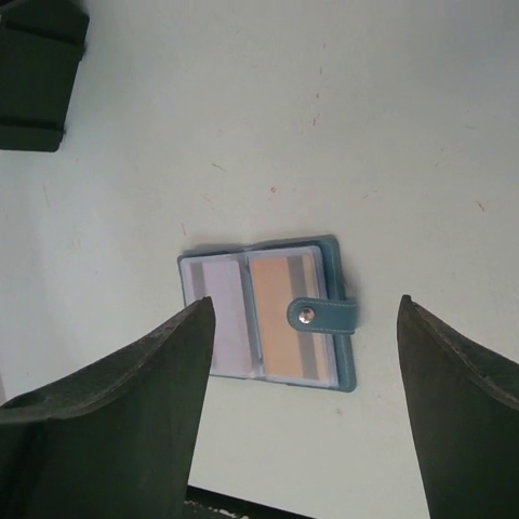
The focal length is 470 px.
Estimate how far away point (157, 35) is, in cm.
38.3
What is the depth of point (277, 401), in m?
0.356
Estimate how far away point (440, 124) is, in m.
0.256
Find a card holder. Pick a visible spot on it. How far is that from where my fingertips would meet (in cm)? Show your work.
Where the fingertips would meet: at (303, 312), depth ≈ 14.9 cm
Card holder: at (271, 283), depth ≈ 33.0 cm
Ahead = object depth - fingertip depth = 33.0 - 14.9 = 18.1 cm
Right of the fingertips ≈ -2.4 cm
Down from the fingertips ≈ 0.0 cm
Total distance = √(ahead² + right² + down²) = √(18.1² + (-2.4)² + 0.0²) = 18.3 cm
